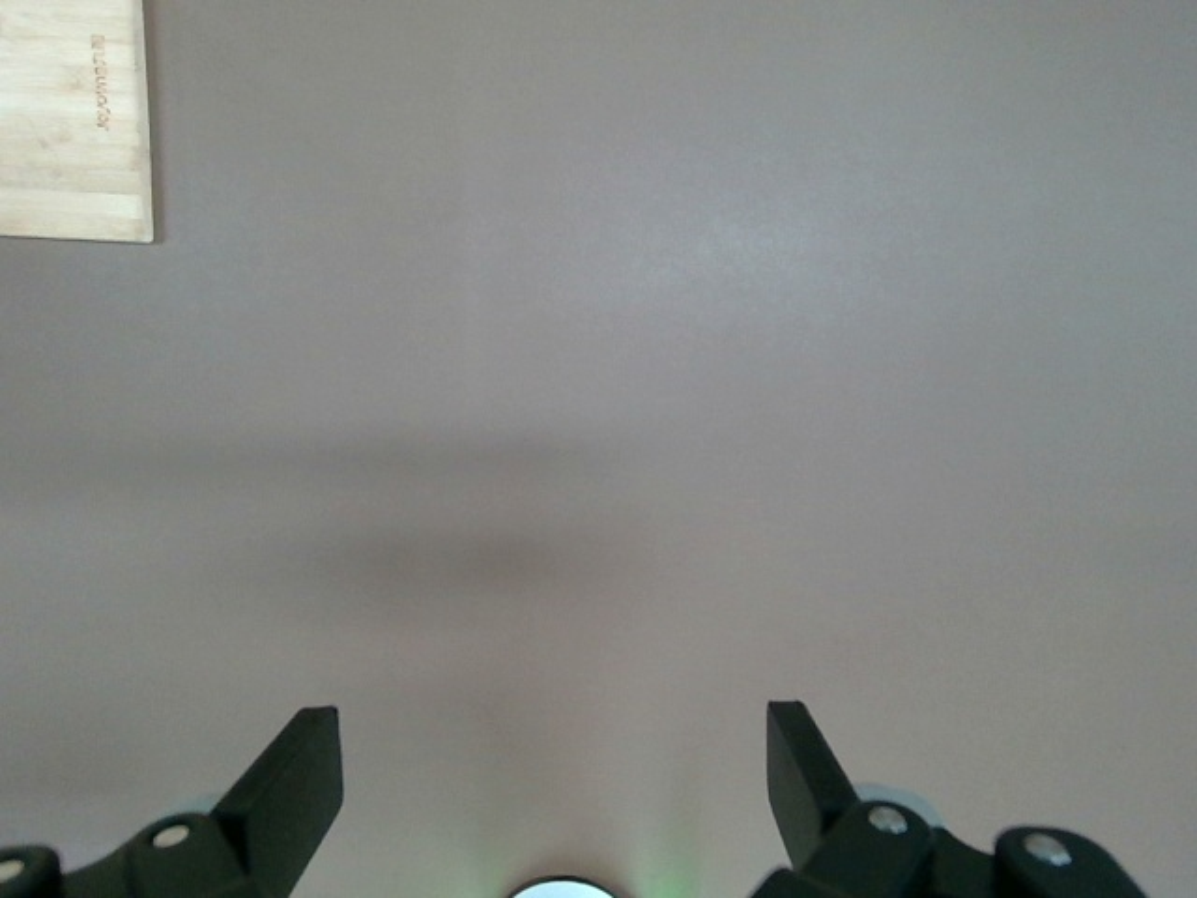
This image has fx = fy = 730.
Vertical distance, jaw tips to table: 46.4 cm
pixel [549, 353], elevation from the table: 0.0 cm
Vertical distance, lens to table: 61.4 cm
